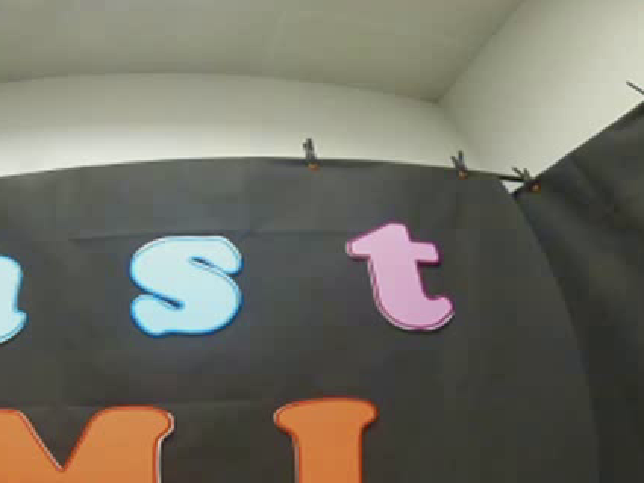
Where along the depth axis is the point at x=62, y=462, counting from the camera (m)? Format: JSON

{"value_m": 0.665}

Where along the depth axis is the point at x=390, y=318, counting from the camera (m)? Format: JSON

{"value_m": 0.998}

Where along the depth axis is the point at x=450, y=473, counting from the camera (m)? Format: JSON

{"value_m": 0.835}

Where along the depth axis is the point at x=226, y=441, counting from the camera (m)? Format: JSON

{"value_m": 0.760}

